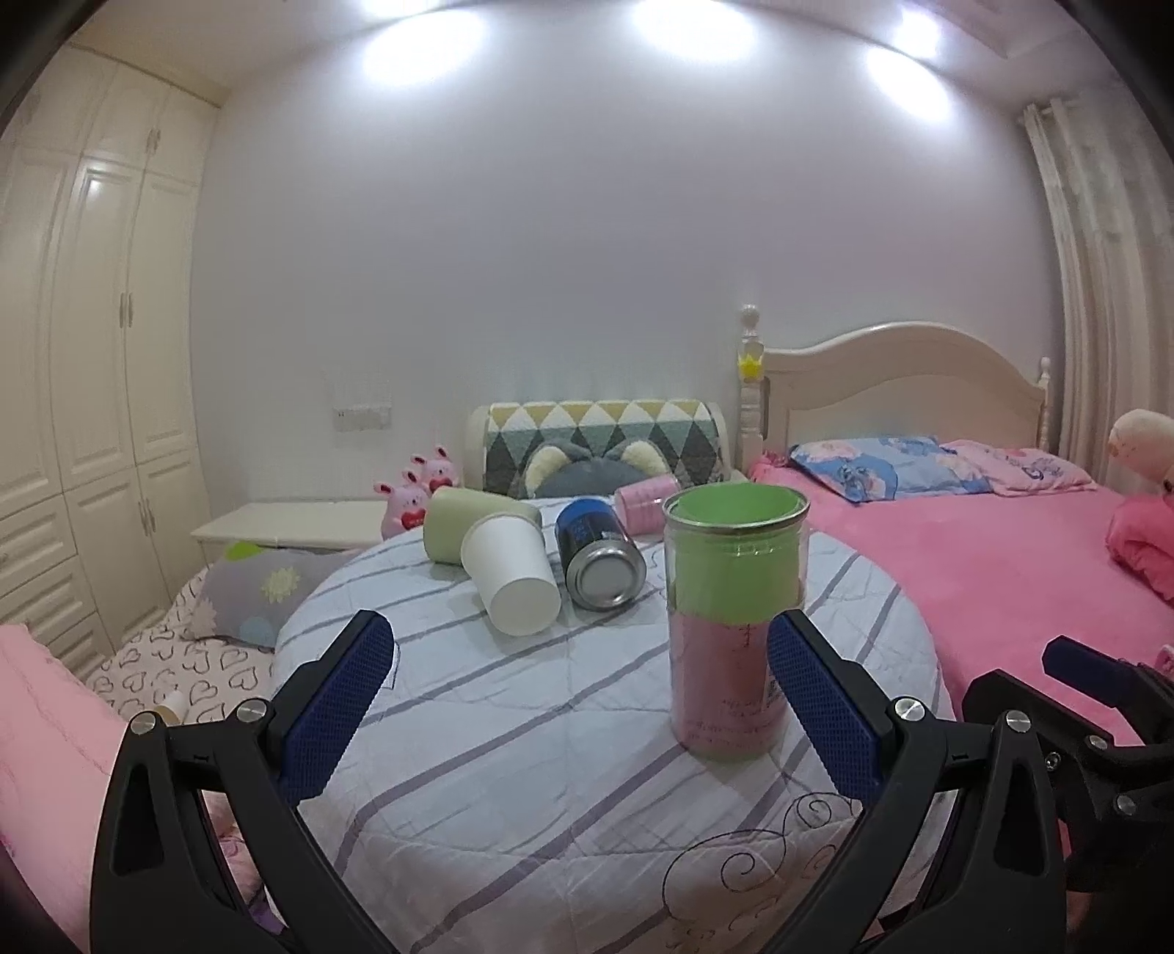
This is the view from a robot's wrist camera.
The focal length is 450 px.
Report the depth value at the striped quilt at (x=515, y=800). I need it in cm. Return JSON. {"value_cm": 17}
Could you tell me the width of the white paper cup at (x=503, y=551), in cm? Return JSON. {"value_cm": 6}
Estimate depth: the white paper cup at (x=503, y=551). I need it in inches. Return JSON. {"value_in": 13}
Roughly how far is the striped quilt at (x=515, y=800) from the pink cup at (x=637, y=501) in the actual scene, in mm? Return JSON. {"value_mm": 361}
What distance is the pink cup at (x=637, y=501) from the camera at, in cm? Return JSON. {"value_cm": 50}
